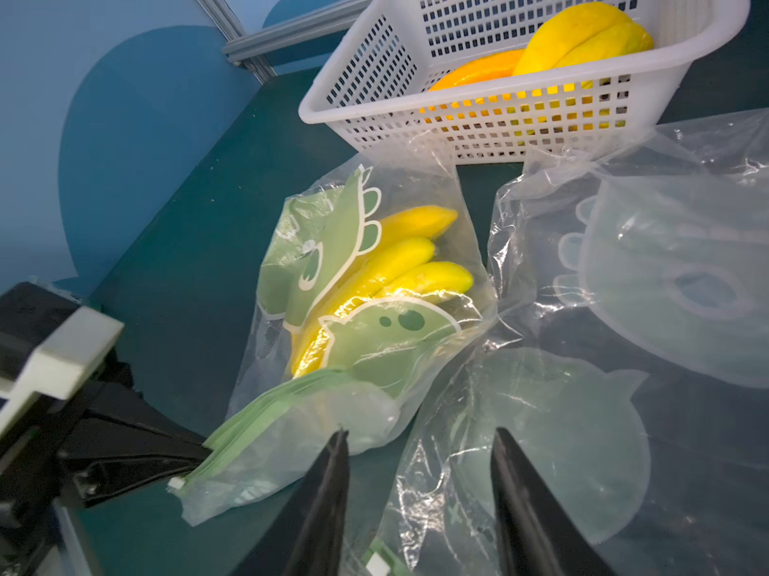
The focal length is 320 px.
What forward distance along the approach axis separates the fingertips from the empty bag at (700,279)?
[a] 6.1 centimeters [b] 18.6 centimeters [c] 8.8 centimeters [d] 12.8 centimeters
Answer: [d]
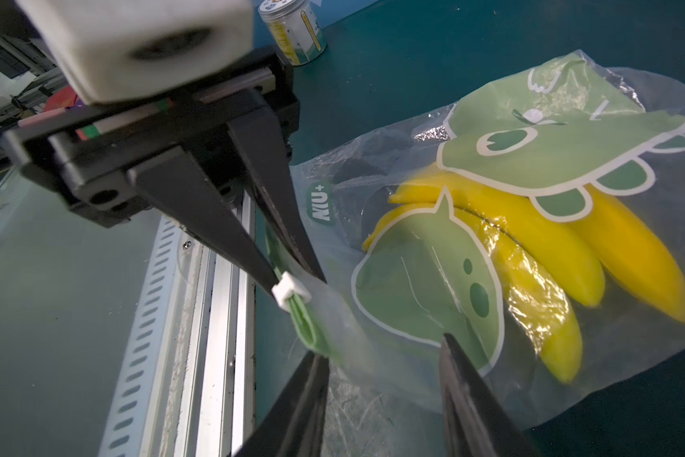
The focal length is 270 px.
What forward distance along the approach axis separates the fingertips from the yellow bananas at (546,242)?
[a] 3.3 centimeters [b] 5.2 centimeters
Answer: [b]
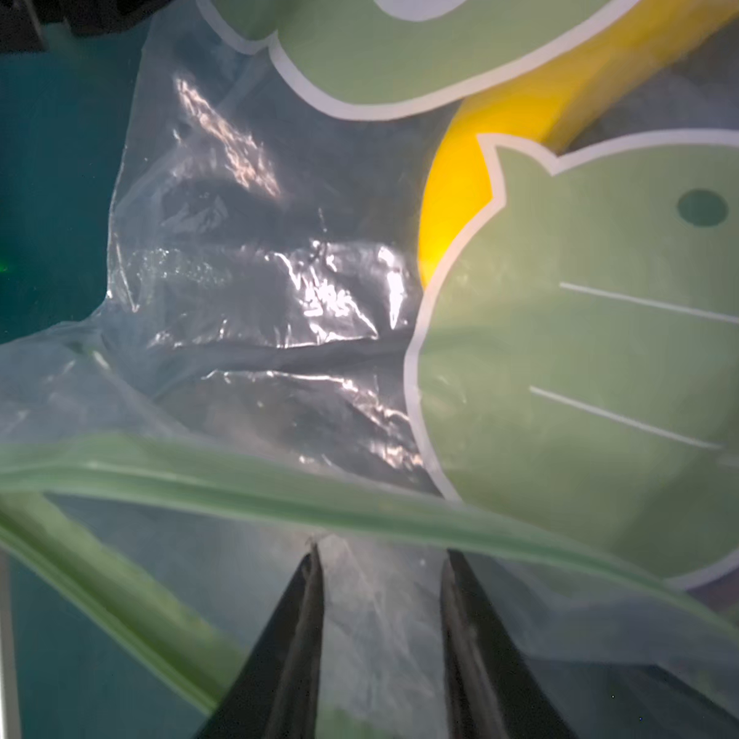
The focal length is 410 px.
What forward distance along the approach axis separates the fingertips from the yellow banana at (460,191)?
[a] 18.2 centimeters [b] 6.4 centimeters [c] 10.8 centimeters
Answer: [b]
